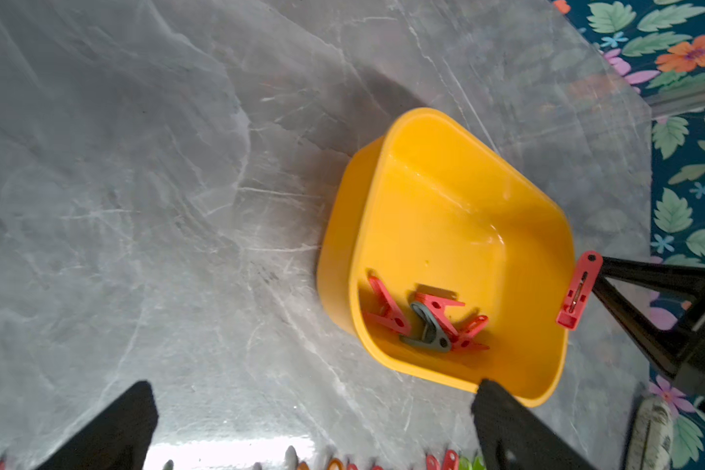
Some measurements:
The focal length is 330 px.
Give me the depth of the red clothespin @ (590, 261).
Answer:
22.3 centimeters
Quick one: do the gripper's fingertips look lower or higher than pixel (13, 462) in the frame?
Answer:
higher
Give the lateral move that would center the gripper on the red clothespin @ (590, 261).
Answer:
18.2 centimeters to the right
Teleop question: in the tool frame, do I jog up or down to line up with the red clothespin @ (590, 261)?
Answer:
down
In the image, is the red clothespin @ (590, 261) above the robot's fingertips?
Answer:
yes
